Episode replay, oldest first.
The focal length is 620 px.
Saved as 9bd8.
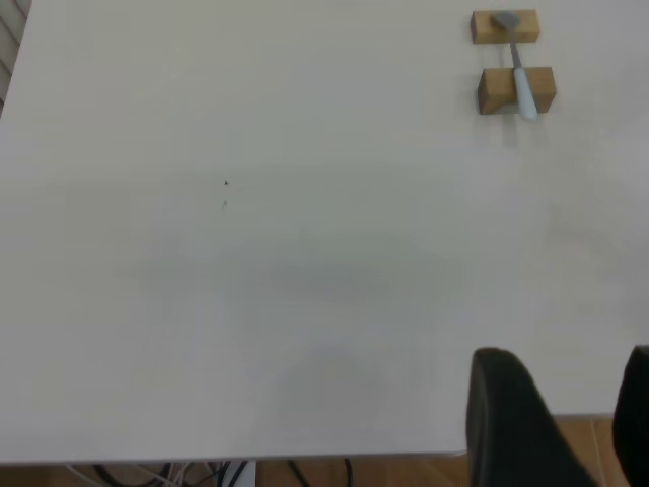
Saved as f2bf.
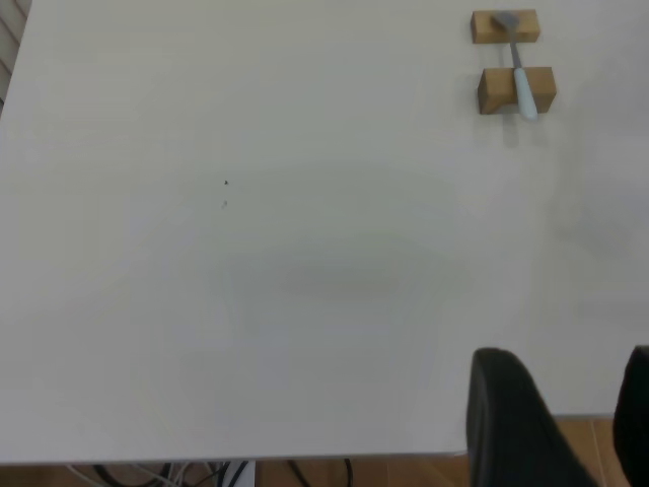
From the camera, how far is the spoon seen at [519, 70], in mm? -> 539 mm
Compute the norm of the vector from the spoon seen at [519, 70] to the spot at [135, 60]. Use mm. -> 359 mm
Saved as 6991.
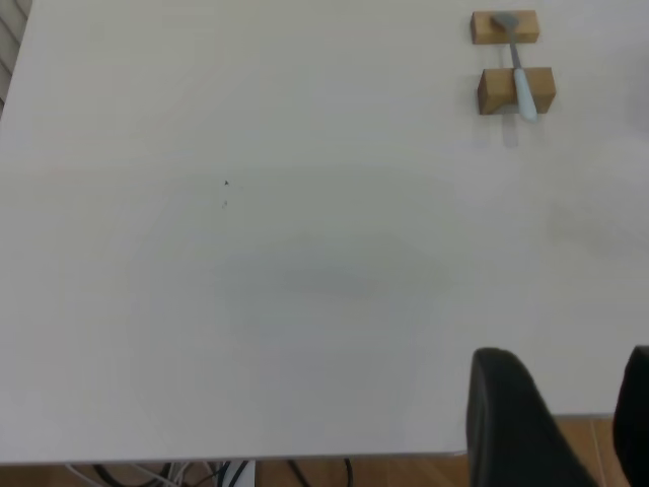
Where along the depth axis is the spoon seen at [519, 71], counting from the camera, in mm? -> 539 mm
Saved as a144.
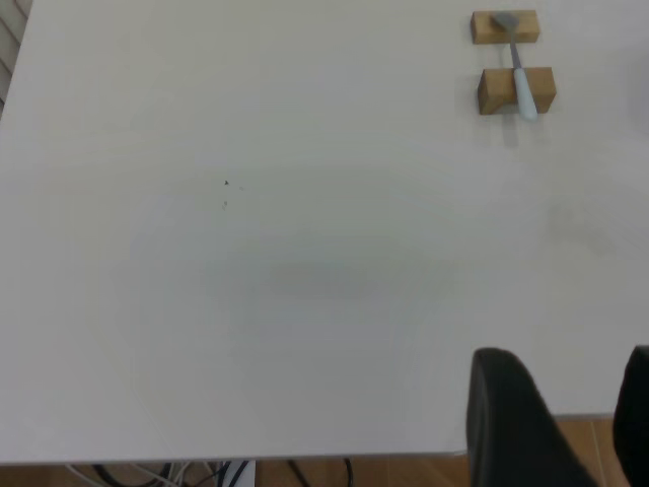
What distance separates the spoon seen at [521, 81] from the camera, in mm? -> 534 mm
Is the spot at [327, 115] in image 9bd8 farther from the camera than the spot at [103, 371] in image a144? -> Yes
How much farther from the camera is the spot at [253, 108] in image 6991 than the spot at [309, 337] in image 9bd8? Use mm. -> 101 mm
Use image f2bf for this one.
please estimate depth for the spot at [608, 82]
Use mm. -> 576 mm
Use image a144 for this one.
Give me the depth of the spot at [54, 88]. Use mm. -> 594 mm
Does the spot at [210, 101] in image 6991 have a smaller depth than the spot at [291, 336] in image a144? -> No
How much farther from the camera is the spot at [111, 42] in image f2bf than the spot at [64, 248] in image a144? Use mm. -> 100 mm
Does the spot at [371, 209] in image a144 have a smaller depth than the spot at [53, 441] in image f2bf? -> No
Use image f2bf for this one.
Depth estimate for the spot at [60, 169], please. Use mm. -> 551 mm
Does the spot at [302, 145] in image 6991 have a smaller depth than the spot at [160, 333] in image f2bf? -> No
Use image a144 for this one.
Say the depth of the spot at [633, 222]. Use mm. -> 511 mm
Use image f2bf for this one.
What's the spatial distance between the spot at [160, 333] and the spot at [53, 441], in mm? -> 104 mm
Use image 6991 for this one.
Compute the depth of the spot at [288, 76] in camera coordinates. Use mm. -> 592 mm
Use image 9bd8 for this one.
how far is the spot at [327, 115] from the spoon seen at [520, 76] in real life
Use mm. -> 170 mm
